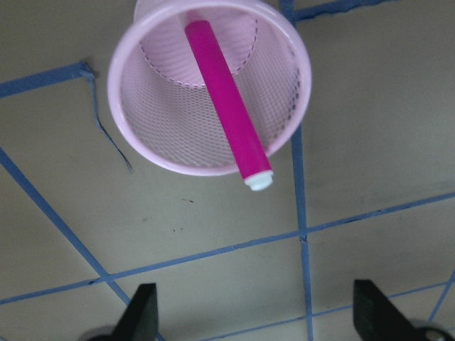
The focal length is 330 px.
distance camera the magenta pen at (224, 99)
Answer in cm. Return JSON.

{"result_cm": 15.9}

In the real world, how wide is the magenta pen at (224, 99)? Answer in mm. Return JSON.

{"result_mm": 14}

